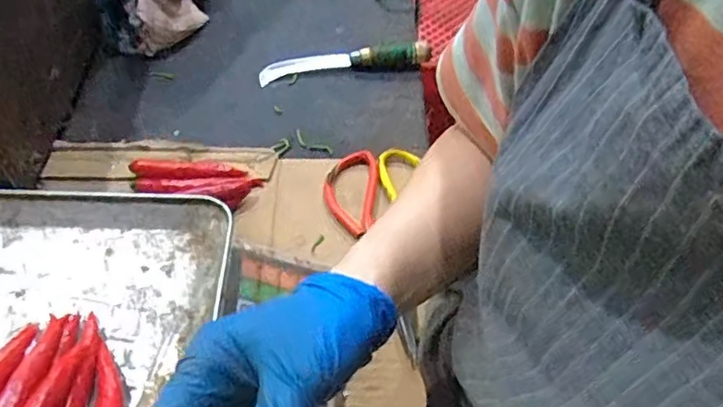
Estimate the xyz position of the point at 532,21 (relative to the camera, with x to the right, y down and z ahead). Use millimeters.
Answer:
(81, -86, 284)

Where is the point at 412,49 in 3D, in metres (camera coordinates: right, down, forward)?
(0.063, -0.188, 0.731)

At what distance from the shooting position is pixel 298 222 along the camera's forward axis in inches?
22.57

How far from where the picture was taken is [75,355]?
35.9 cm

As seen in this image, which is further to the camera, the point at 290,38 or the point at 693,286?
the point at 290,38

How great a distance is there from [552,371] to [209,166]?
42.3 cm

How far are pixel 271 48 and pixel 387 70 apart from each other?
0.487 ft

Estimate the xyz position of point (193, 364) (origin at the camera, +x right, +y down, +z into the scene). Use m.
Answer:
(-0.074, 0.071, 0.265)

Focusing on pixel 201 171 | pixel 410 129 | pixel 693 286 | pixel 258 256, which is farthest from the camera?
pixel 410 129

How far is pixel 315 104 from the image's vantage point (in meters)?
0.694

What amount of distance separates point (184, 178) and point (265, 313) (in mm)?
329

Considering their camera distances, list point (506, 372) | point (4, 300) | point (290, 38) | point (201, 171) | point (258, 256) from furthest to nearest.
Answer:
point (290, 38) > point (201, 171) > point (258, 256) > point (4, 300) > point (506, 372)

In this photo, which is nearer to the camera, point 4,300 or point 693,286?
point 693,286

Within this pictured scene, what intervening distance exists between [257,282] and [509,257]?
0.240 meters

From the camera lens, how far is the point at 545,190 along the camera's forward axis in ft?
0.805

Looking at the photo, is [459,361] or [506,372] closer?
[506,372]

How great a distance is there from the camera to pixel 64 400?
0.343m

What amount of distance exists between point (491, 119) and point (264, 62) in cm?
41.9

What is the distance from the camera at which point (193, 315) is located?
39.8 cm

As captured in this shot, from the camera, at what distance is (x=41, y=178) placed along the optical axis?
0.590 metres

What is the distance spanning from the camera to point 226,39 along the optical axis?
0.737 metres

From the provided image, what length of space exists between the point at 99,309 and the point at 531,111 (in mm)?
304

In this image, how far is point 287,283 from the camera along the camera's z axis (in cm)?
48.6
